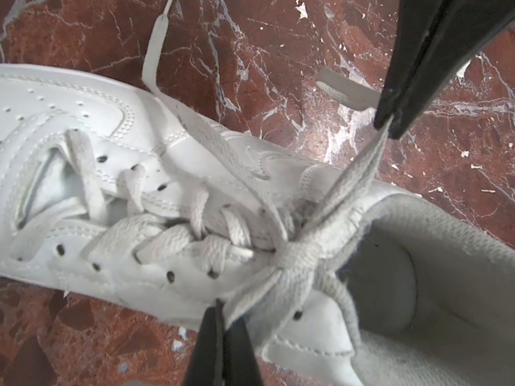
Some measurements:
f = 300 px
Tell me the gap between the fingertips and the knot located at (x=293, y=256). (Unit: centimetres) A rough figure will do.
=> 3cm in a straight line.
